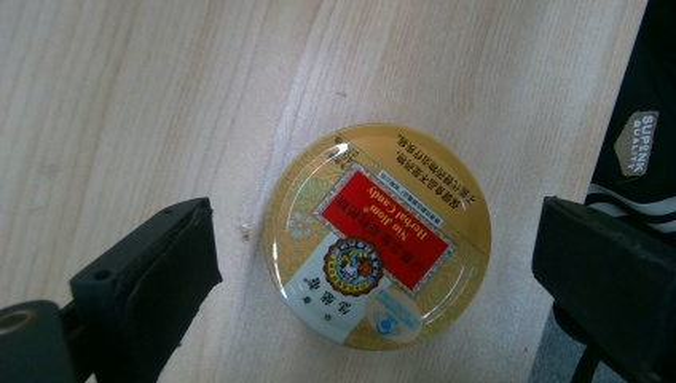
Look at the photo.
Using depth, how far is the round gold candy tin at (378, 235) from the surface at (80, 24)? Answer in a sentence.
The Euclidean distance from the round gold candy tin at (378, 235) to the surface at (80, 24) measures 5.4 inches.
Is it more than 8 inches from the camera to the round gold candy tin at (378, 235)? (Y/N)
N.
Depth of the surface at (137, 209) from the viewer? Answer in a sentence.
By my estimate, the surface at (137, 209) is 5.2 inches from the camera.
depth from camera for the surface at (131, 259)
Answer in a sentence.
The estimated depth of the surface at (131, 259) from the camera is 2.4 inches.
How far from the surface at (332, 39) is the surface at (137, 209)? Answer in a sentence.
A string stretched from the surface at (137, 209) to the surface at (332, 39) would measure 3.9 inches.
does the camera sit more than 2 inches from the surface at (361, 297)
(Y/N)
Y.
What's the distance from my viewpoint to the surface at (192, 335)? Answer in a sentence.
The range from the camera to the surface at (192, 335) is 5.1 inches.
